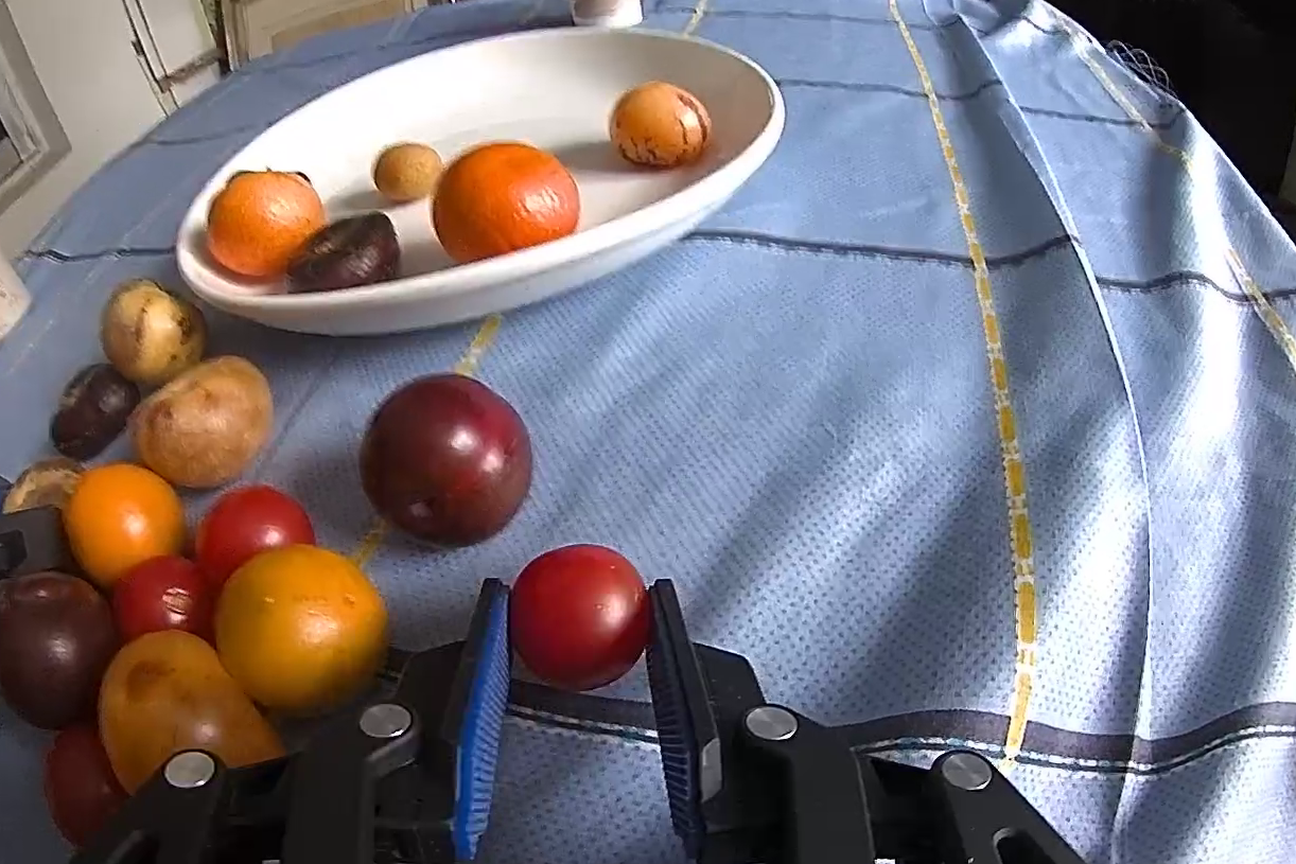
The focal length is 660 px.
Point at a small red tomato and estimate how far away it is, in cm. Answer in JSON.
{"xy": [578, 599], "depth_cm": 11.2}
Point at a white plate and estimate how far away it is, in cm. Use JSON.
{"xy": [549, 91], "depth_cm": 31.8}
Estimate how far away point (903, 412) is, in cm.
15.8
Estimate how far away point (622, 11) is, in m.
0.422
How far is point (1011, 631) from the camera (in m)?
0.110
